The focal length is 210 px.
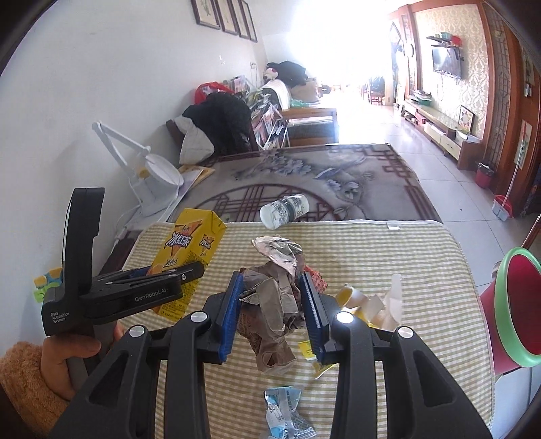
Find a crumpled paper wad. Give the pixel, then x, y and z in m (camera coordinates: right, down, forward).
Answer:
(274, 297), at (0.002, 0.038, 0.110)

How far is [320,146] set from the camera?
27.04 inches

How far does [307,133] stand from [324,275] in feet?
6.195

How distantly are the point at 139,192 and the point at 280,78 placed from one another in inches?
118.76

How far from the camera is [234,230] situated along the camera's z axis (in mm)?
456

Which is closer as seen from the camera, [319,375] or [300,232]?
[319,375]

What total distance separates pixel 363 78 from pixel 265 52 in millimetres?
2436

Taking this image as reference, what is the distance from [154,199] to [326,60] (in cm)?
472.4

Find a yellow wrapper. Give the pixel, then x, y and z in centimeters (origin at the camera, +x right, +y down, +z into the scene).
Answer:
[365,304], at (9.4, 7.6, 18.2)

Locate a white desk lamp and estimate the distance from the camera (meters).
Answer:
(152, 182), 0.570 meters

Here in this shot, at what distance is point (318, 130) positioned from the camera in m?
1.859

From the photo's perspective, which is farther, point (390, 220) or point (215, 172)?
point (215, 172)

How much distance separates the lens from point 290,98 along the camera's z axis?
254.5 centimetres

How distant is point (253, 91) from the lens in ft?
5.313

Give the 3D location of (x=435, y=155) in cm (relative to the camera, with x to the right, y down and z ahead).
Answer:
(205.6, -90.3, 187.2)

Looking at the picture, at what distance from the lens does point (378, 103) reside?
11.963ft

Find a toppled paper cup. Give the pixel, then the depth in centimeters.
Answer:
(284, 211), 40.6 centimeters

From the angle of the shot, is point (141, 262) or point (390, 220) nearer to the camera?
point (390, 220)

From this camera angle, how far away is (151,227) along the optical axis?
1.697ft

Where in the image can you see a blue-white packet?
(284, 408)

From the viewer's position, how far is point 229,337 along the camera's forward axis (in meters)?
0.078

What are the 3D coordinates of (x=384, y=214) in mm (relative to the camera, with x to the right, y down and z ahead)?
(245, -29, 399)
